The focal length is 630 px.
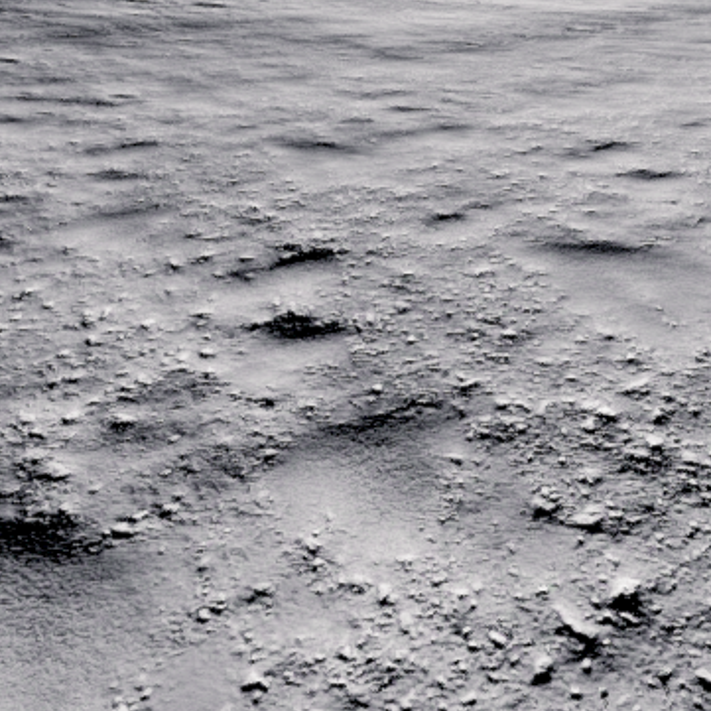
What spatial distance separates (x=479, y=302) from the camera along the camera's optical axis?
4.36 metres

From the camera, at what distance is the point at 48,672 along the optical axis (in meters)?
2.62

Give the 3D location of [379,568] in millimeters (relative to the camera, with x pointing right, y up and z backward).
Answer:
(118, -876, -2777)

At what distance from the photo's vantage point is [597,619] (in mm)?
2455

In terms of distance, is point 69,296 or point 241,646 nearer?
point 241,646

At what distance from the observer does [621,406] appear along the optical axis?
334 centimetres

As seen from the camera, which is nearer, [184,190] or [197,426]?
[197,426]

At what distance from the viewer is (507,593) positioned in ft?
8.53

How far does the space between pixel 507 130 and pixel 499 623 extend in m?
6.69

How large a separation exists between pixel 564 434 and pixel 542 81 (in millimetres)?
8633

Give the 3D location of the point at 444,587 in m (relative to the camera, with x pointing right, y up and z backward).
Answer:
(0.38, -0.93, -2.66)

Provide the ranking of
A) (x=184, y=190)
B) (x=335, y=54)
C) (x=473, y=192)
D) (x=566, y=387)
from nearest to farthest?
(x=566, y=387) < (x=473, y=192) < (x=184, y=190) < (x=335, y=54)

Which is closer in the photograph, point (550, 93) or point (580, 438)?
point (580, 438)

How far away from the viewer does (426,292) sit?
4.55 meters

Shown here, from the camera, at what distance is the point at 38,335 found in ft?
15.2

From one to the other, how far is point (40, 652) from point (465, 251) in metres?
3.67

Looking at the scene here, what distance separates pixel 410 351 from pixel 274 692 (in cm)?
207

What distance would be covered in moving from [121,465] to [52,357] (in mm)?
1313

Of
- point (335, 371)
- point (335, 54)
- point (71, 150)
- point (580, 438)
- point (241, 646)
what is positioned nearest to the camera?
point (241, 646)

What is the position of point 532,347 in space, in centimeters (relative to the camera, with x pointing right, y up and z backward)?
(112, 6, -386)

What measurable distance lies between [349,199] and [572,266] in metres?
2.48

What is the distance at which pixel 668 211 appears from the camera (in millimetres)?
5231

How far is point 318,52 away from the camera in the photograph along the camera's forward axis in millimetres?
12683
